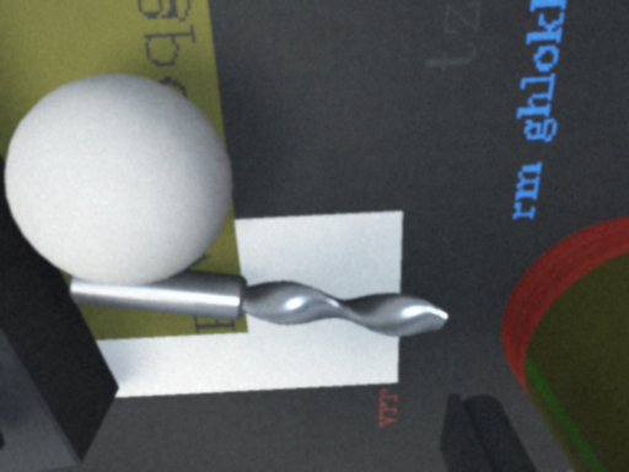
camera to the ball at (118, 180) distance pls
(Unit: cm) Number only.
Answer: 7.3
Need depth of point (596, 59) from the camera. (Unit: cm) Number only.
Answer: 10.4
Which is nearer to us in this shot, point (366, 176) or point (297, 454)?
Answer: point (366, 176)
